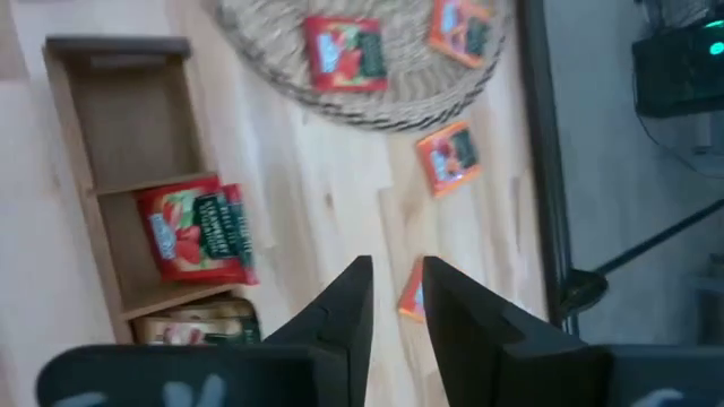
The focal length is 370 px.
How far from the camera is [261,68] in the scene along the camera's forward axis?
29.7cm

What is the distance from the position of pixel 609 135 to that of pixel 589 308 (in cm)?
219.0

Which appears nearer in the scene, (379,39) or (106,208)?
(106,208)

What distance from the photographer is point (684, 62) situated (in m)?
2.187

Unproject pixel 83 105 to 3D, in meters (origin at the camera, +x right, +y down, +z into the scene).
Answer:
(-0.182, -0.065, 0.235)

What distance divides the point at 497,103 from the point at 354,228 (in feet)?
0.801

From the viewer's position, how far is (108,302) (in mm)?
213

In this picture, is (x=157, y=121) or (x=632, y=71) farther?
(x=632, y=71)

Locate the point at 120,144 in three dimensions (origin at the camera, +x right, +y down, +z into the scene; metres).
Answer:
(-0.167, -0.043, 0.248)

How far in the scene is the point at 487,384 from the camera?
0.065m

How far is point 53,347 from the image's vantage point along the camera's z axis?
0.782 ft

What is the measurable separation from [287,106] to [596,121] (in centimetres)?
238.0

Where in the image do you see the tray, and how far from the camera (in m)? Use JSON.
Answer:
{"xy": [85, 170], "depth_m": 0.207}

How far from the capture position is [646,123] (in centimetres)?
248.4

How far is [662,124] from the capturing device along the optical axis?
256.7 cm

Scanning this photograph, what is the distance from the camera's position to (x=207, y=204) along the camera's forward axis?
229 mm

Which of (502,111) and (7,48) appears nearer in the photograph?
(7,48)

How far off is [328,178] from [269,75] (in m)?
0.100
